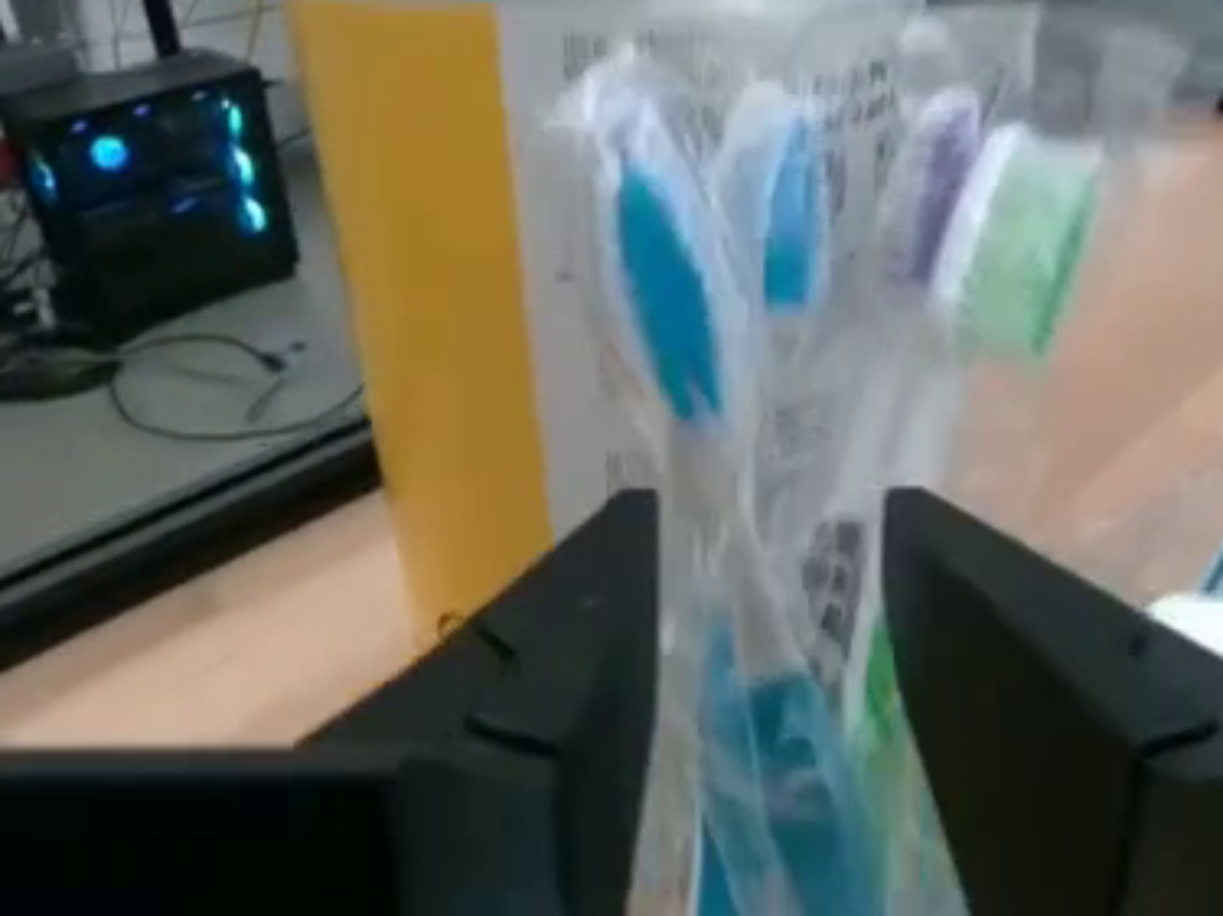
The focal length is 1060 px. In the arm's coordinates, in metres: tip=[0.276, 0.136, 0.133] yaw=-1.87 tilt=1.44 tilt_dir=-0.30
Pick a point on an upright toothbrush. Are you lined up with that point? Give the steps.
Upright toothbrush: pixel (761, 725)
Spot straight below the gripper: (753, 800)
Error right in the image ≈ 0.000 m
Error up in the image ≈ 0.005 m
Image right, in the arm's axes = (cos(yaw), sin(yaw)) = (cos(-1.87), sin(-1.87)) = (-0.295, -0.956)
Image up, in the arm's axes = (-sin(yaw), cos(yaw)) = (0.956, -0.295)
Move = error right × image right + error up × image up = 0.000 × (-0.295, -0.956) + 0.005 × (0.956, -0.295) = (0.005, -0.001) m
Goal = tip + move = (0.276, 0.136) + (0.005, -0.001) = (0.281, 0.135) m
Distance to move = √(0.005² + (-0.001)²) = 0.005 m
Lined up (within 0.02 m)? 0.005 < 0.02, so yes
